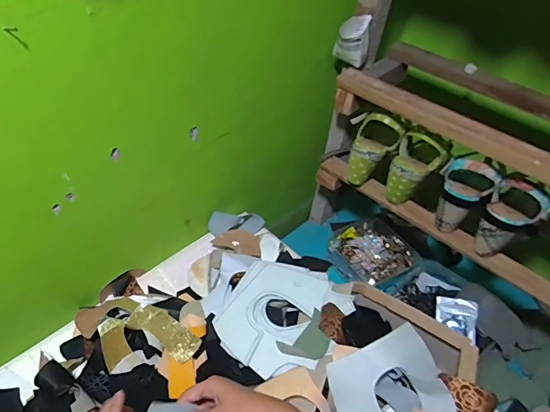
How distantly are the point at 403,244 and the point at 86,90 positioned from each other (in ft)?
2.583

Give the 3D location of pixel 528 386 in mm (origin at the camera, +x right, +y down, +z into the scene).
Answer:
(478, 352, 909)

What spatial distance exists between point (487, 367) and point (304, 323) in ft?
1.484

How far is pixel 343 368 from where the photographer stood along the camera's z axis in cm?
61.7

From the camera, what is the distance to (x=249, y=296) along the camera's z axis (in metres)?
0.740

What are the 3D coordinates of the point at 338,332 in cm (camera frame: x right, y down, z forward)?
(8.9, 19.0, 65.9)

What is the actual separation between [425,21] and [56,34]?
938 millimetres

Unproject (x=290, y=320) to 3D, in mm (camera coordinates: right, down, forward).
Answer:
(23, 199, 747)

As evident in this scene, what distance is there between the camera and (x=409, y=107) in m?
0.782

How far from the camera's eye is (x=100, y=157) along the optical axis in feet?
2.038

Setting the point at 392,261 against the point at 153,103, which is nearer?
the point at 153,103

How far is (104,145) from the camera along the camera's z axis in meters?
0.619

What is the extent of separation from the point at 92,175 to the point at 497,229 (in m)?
0.652

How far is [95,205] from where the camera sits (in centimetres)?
66.1

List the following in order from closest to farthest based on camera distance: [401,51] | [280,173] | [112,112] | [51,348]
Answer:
[112,112]
[51,348]
[401,51]
[280,173]

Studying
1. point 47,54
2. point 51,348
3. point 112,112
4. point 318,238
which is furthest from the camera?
point 318,238

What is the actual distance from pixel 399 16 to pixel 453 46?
0.505 ft

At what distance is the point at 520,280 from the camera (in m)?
0.797

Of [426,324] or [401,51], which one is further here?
[401,51]

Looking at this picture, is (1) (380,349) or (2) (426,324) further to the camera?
(2) (426,324)

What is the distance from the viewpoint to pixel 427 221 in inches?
34.09

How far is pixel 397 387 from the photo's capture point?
639 millimetres

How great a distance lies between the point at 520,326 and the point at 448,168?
15.19 inches
